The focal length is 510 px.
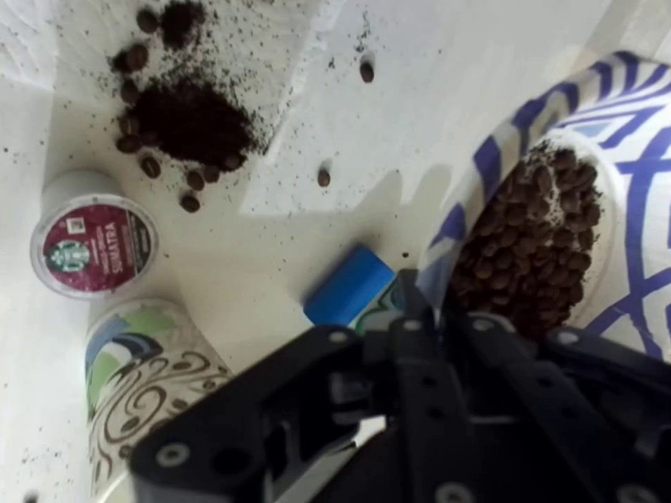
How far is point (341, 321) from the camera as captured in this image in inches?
13.10

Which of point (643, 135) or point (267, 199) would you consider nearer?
point (643, 135)

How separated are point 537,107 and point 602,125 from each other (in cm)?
5.0

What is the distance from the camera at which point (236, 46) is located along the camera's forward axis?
0.788 ft

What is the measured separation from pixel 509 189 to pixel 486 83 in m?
0.182

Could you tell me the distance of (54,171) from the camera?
0.227 meters

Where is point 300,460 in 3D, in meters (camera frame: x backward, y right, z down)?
(-0.108, -0.007, 0.044)

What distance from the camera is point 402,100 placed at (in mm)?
302

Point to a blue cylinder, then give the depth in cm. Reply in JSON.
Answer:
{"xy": [349, 284], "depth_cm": 33.2}

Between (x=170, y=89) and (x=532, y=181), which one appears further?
(x=170, y=89)

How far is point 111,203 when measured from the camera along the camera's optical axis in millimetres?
197

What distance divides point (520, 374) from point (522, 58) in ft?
0.948

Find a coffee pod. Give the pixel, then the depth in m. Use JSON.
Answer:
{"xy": [93, 244], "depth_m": 0.199}

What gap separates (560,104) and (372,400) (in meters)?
0.090

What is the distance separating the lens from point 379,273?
33.1 centimetres

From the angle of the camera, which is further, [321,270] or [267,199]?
[321,270]

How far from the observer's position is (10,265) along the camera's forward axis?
0.781 feet

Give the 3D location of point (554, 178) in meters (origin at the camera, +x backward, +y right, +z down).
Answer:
(-0.180, 0.076, -0.025)

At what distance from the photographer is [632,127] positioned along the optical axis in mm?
169
